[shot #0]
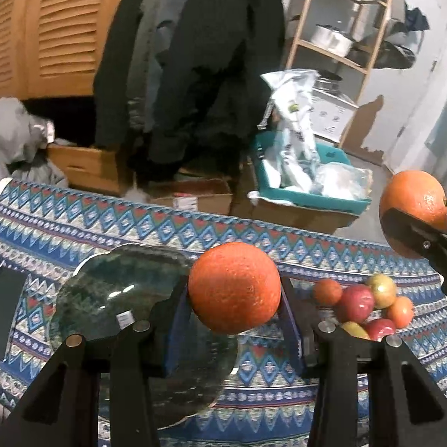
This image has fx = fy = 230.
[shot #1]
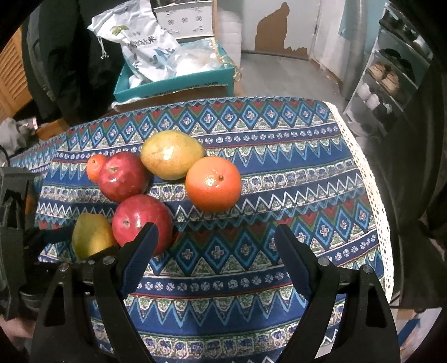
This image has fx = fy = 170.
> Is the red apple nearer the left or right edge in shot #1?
Left
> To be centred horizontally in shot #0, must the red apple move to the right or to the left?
Left
